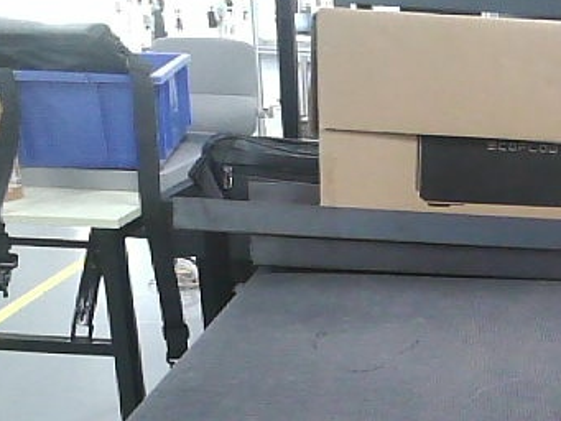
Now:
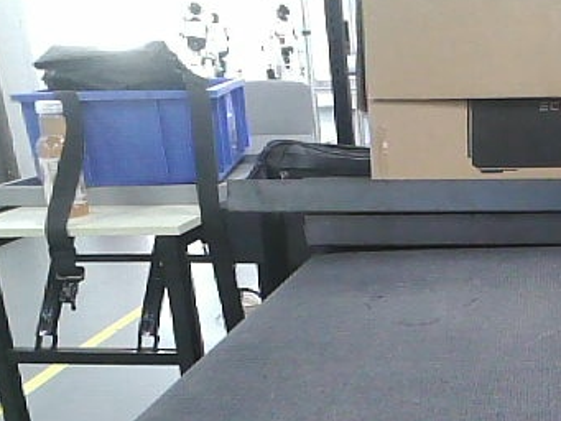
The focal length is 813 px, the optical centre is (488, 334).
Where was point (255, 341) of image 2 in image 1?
[201, 382]
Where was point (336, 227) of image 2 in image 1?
[282, 249]
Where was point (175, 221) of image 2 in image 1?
[113, 212]
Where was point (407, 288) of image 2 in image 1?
[351, 324]
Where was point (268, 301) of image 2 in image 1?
[212, 330]
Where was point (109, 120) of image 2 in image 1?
[46, 102]
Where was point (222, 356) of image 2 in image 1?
[169, 399]
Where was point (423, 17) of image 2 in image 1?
[378, 52]
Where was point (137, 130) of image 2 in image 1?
[76, 114]
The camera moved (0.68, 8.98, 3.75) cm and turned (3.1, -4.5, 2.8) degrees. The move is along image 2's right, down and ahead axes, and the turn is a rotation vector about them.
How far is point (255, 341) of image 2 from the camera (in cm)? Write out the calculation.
Same point in image 1: (201, 382)
Lens distortion: small
Corrected for the turn = (201, 382) rotated by (-3.1, 4.5, -2.8) degrees = (273, 437)
Disparity in y = 437 - 341 = 96 px
Pixels from centre = 437 - 334 = 103 px
Depth = (focal length · move down - pixels from centre · move ahead) / disparity = (813 · 8.98 - 103 · 3.75) / 96 = (7300.74 - 386.25) / 96 = 6914.49 / 96 = 72.0 cm
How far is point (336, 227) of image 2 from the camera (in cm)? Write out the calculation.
Same point in image 1: (282, 249)
Lens distortion: small
Corrected for the turn = (282, 249) rotated by (-3.1, 4.5, -2.8) degrees = (347, 303)
Disparity in y = 303 - 227 = 76 px
Pixels from centre = 303 - 334 = -31 px
Depth = (focal length · move down - pixels from centre · move ahead) / disparity = (813 · 8.98 - (-31) · 3.75) / 76 = (7300.74 - (-116.25)) / 76 = 7416.99 / 76 = 97.6 cm
